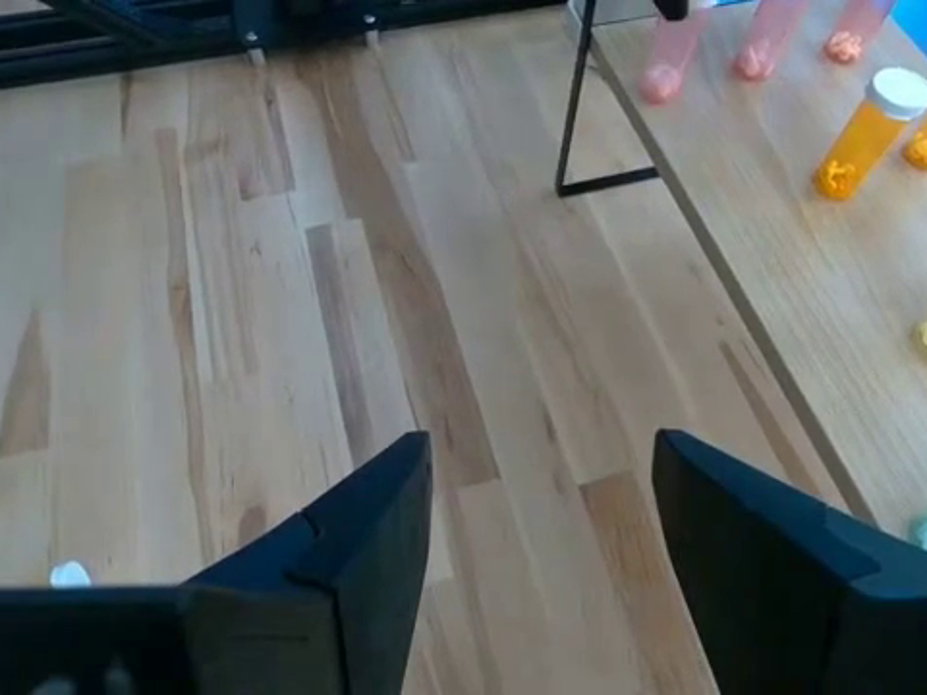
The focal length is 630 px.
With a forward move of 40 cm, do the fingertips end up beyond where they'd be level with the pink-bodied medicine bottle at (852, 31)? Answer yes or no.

yes

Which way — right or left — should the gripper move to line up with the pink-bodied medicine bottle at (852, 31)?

right

